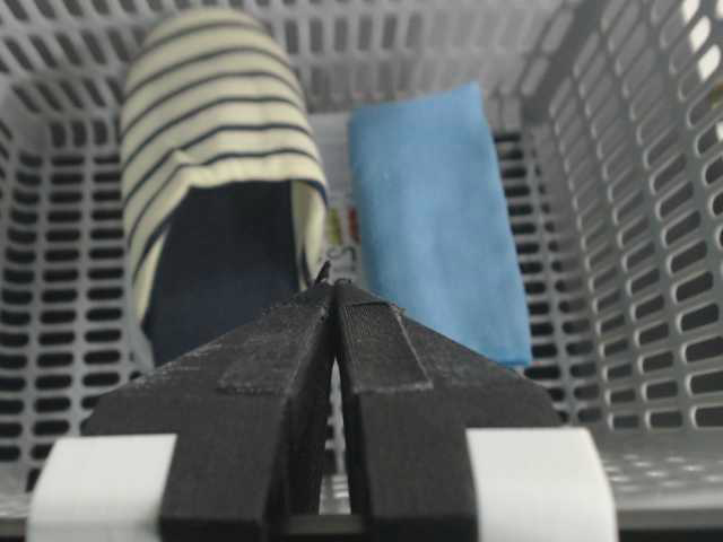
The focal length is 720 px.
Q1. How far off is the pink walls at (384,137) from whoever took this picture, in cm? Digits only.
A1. not in view

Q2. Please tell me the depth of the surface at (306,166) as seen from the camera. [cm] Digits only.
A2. 37.4

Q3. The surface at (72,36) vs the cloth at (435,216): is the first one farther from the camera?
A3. yes

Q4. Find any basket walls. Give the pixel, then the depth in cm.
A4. (633,225), 42.9 centimeters

